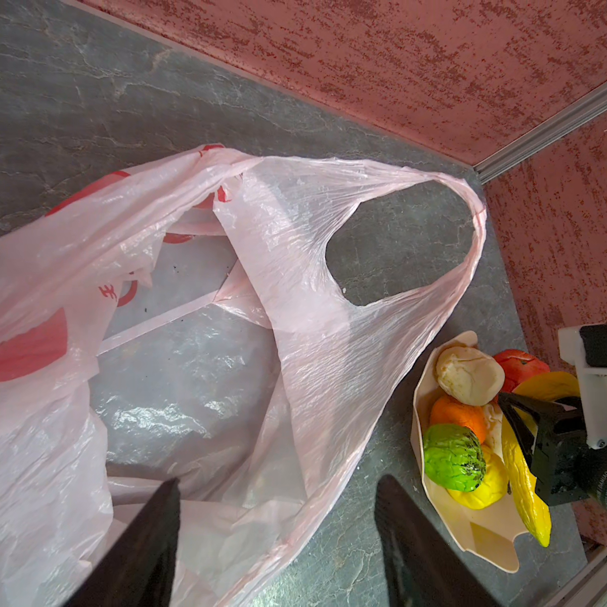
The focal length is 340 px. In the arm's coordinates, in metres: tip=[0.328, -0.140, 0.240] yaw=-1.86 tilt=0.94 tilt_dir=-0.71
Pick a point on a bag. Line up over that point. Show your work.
Bag: pixel (240, 390)
Where the gripper would land: (135, 460)
Error right in the image ≈ 0.090 m
Error up in the image ≈ 0.058 m
Image right, in the arm's axes = (cos(yaw), sin(yaw)) = (cos(-1.86), sin(-1.86)) = (-0.285, -0.958)
Image up, in the arm's axes = (-sin(yaw), cos(yaw)) = (0.958, -0.285)
Move = error right * image right + error up * image up = 0.090 * (-0.285, -0.958) + 0.058 * (0.958, -0.285) = (0.030, -0.103) m
Target = tip + move = (0.328, -0.140) + (0.030, -0.103) = (0.358, -0.243) m
Distance to move = sqrt(0.030^2 + (-0.103)^2) = 0.107 m
Lined up already (within 0.02 m)? 0.107 >= 0.02, so no
